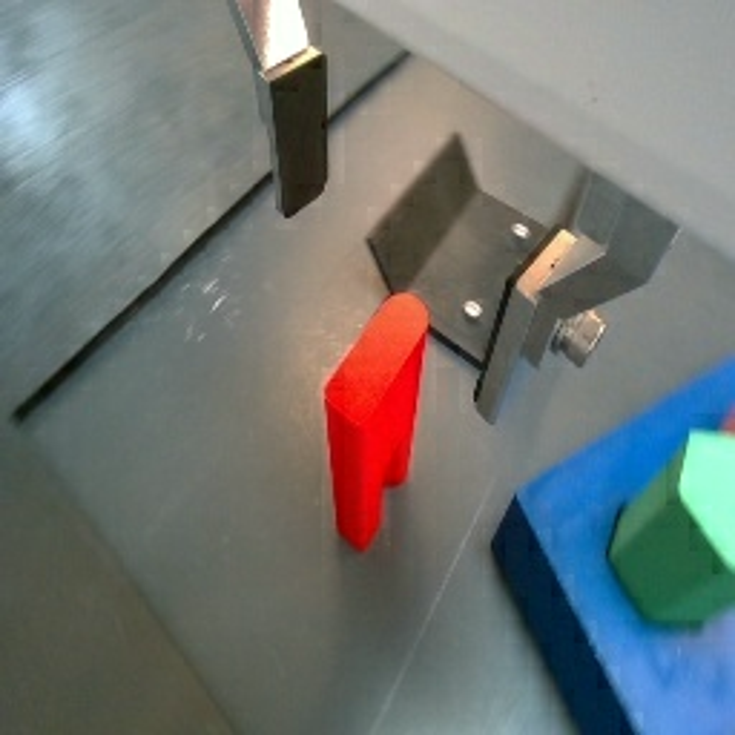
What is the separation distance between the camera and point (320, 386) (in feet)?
0.962

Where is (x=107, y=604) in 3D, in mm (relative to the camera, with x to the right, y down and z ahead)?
(-120, 84, 213)

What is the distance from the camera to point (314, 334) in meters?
0.312

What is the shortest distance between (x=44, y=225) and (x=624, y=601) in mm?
358

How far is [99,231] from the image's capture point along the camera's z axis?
304 mm

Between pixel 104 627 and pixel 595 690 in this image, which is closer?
pixel 595 690

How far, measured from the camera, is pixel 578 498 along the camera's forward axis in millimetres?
204

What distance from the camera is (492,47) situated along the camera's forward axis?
0.070m

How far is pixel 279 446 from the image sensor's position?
0.897 ft

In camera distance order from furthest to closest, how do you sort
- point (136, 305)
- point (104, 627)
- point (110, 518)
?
point (136, 305) > point (110, 518) > point (104, 627)

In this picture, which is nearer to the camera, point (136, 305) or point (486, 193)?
point (136, 305)

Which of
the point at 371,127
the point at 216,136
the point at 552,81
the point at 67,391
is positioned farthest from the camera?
the point at 371,127

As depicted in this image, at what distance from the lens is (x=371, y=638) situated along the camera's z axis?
0.225 metres

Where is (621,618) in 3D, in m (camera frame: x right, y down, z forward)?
(0.106, 0.075, 0.180)

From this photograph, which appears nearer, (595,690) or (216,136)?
(595,690)

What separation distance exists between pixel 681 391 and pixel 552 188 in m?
0.198

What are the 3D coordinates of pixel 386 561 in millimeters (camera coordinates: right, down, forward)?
(15, 77, 242)

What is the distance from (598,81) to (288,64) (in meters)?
0.090

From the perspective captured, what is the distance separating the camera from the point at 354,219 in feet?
1.199

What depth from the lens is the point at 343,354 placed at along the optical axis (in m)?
0.304

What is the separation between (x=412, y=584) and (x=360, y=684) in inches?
1.78

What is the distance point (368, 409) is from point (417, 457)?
11.2cm

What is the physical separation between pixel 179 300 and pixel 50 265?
0.080m
